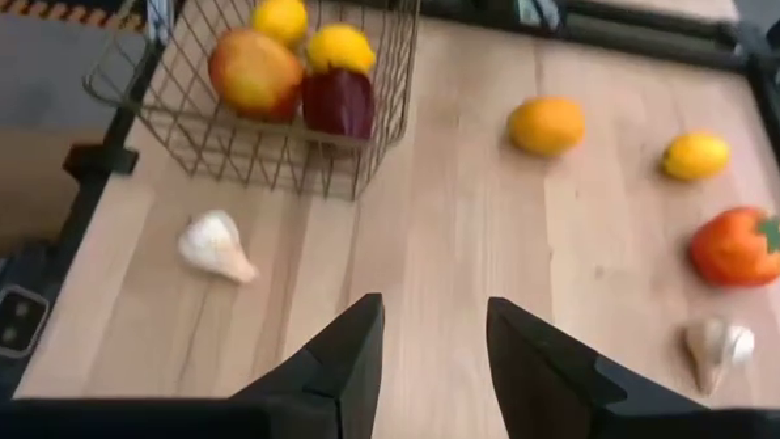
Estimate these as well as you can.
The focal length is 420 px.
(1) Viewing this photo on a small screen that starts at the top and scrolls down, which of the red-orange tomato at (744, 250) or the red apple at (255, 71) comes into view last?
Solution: The red-orange tomato.
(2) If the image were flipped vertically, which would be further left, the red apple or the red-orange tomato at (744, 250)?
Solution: The red apple.
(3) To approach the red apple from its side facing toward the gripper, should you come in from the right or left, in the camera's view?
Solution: Right.
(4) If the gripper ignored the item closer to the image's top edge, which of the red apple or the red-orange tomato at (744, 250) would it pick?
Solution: The red-orange tomato.
